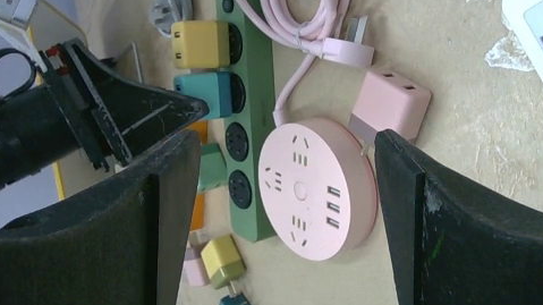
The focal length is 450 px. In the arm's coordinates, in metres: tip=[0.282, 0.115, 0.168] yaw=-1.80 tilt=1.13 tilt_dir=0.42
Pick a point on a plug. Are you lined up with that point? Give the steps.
Plug: at (390, 102)
Where the gripper would land if it went straight down: (510, 104)
Error right in the picture ≈ -0.061 m
Error up in the picture ≈ -0.002 m
Picture right, in the arm's axes = (cos(yaw), sin(yaw)) = (cos(-1.80), sin(-1.80)) = (-0.227, -0.974)
Picture up, in the arm's axes = (-sin(yaw), cos(yaw)) = (0.974, -0.227)
Move = error right * picture right + error up * picture up = -0.061 * (-0.227, -0.974) + (-0.002) * (0.974, -0.227) = (0.012, 0.060) m
Target = tip + move = (0.282, 0.115) + (0.012, 0.060) = (0.294, 0.175) m
Length of the move = sqrt(0.012^2 + 0.060^2) = 0.061 m
Lined up (within 0.02 m)? 0.061 >= 0.02, so no
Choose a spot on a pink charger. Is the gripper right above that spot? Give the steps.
Pink charger: at (317, 187)
Where the gripper would land if it went straight down: (510, 104)
Error right in the picture ≈ -0.125 m
Error up in the picture ≈ -0.070 m
Picture right, in the arm's axes = (cos(yaw), sin(yaw)) = (cos(-1.80), sin(-1.80)) = (-0.227, -0.974)
Picture up, in the arm's axes = (-sin(yaw), cos(yaw)) = (0.974, -0.227)
Move = error right * picture right + error up * picture up = -0.125 * (-0.227, -0.974) + (-0.070) * (0.974, -0.227) = (-0.040, 0.138) m
Target = tip + move = (0.282, 0.115) + (-0.040, 0.138) = (0.242, 0.253) m
Length of the move = sqrt((-0.040)^2 + 0.138^2) = 0.144 m
Lined up (within 0.02 m)? 0.144 >= 0.02, so no
